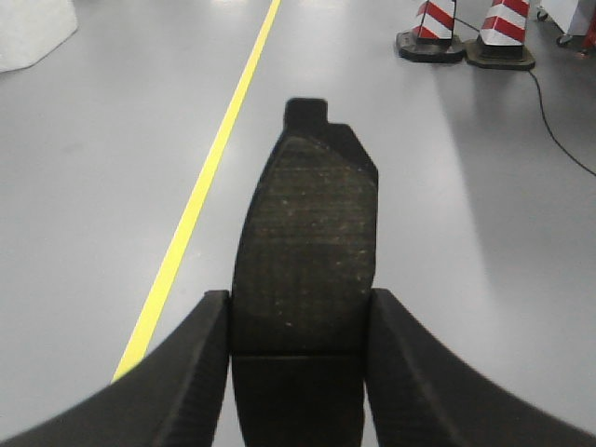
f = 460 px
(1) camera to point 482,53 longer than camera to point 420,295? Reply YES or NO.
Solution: YES
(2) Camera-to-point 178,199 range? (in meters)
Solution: about 1.69 m
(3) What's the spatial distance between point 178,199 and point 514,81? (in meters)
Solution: about 1.89 m
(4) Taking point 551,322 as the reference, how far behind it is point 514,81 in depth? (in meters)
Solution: about 1.15 m
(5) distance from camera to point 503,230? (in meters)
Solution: about 1.60 m
